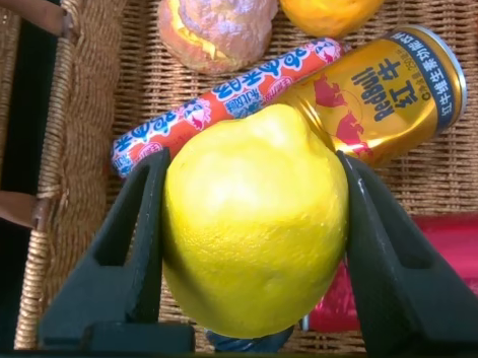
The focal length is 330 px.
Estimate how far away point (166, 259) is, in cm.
11.0
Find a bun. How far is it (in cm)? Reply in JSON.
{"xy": [215, 29], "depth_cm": 20.0}
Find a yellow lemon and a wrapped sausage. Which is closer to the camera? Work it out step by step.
Yellow lemon: pixel (253, 221), depth ~ 9.5 cm
Wrapped sausage: pixel (228, 99), depth ~ 20.5 cm
Comparison: 9.5 < 20.5
Answer: yellow lemon
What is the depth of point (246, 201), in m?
0.095
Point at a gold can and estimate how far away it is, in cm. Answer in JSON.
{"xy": [391, 94], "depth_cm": 16.2}
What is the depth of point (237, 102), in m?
0.205
